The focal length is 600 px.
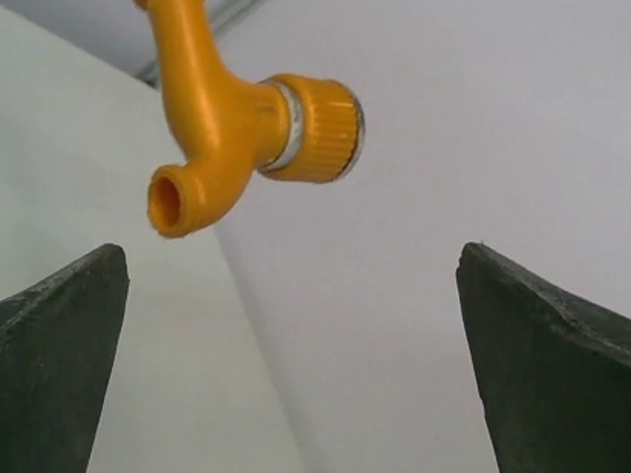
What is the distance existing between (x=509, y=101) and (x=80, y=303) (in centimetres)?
72.5

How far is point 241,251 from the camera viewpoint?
2.969 ft

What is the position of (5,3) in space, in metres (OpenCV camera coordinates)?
(-0.438, -0.327, 0.802)

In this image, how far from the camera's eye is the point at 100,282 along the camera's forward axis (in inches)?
5.04

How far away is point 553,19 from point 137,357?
637 mm

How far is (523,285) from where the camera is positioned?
4.50 inches

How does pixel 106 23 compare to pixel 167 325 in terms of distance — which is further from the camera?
pixel 106 23

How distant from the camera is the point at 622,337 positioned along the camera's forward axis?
0.091m

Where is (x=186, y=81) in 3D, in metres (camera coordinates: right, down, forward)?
(-0.037, -0.044, 0.167)

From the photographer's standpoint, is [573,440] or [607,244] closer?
[573,440]

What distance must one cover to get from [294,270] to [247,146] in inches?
27.30

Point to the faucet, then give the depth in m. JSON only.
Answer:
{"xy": [215, 132], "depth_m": 0.164}

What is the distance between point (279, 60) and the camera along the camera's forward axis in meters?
0.927

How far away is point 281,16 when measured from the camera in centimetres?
94.1

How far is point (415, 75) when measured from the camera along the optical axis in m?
0.819

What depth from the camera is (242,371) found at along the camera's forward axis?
0.751m

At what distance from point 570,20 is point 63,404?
0.781 metres
